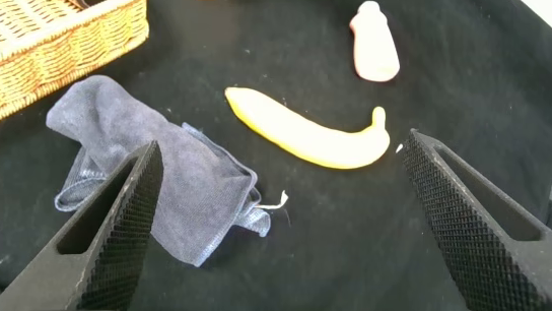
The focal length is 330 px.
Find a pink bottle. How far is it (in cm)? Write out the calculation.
Pixel: (374, 49)
Opposite edges: (354, 46), (390, 37)
Size in pixels = sqrt((390 - 354)**2 + (46 - 37)**2) = 37 px
Physical size ~ 4.8 cm
Depth = focal length * physical size / size in pixels = 330 * 4.8 / 37 = 42.8 cm
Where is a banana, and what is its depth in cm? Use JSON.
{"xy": [334, 148], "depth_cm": 31.8}
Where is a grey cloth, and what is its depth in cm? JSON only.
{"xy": [209, 196], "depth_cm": 24.1}
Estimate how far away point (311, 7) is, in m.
0.435
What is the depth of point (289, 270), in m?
0.287
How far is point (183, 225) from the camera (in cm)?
23.8
